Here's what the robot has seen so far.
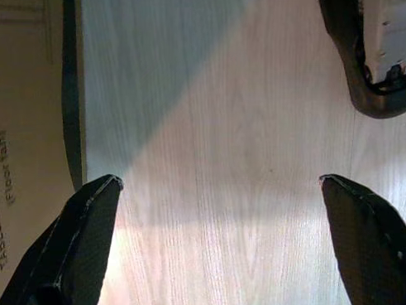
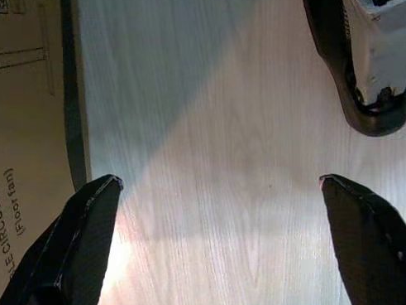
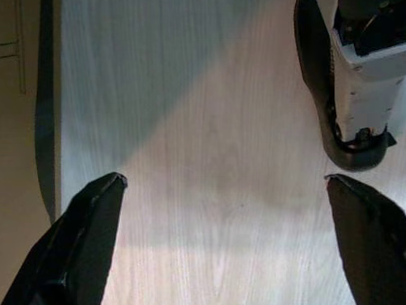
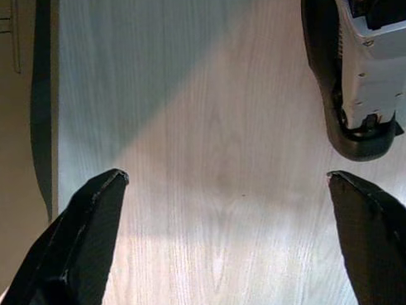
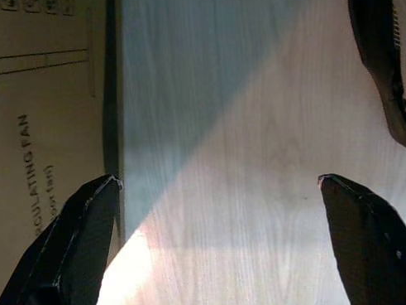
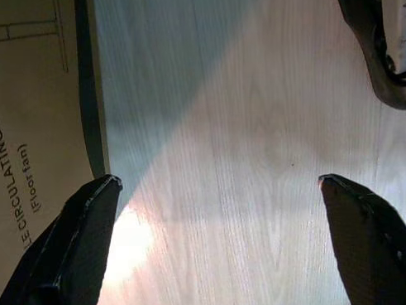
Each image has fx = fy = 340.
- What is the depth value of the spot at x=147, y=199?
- 47.1 cm
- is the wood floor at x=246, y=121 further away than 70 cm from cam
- No
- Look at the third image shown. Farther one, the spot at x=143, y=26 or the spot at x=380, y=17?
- The spot at x=143, y=26
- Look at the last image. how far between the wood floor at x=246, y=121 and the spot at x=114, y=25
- 18.6 cm
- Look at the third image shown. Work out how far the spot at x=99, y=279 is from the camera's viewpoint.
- 8.5 cm
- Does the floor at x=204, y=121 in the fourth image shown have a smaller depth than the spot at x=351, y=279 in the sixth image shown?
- No
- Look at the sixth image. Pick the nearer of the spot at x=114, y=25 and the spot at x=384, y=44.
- The spot at x=384, y=44
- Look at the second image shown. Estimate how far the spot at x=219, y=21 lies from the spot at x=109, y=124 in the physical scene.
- 18.2 cm
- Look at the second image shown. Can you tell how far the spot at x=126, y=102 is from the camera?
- 40.8 cm
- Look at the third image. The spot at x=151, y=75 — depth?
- 37.1 cm
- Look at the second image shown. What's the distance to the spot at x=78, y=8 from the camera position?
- 37.1 cm
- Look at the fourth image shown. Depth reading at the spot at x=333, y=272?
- 47.5 cm
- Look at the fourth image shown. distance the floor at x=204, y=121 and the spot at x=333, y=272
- 29.0 cm
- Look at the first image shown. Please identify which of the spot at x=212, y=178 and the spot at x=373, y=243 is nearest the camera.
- The spot at x=373, y=243
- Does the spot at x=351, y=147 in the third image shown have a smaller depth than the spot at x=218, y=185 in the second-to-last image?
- Yes
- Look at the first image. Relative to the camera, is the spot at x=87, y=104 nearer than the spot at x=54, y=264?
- No
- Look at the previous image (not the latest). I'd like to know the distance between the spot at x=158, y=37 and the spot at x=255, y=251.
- 31.1 cm
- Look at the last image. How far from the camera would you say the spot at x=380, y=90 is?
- 34.6 cm
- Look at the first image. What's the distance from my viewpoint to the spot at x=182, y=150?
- 43.2 cm
